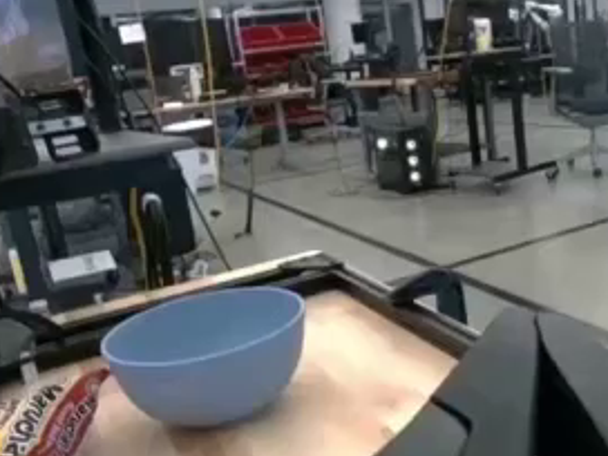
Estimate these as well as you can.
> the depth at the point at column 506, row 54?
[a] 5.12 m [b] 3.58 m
a
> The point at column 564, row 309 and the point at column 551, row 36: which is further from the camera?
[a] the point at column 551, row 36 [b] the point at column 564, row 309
a
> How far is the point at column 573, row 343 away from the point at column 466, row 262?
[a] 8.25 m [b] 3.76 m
b
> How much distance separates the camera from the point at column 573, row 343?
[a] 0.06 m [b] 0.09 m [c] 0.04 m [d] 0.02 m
b
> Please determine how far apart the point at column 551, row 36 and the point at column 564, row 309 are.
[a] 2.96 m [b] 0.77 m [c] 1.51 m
a
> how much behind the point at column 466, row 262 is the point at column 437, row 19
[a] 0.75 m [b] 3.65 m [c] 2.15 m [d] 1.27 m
c
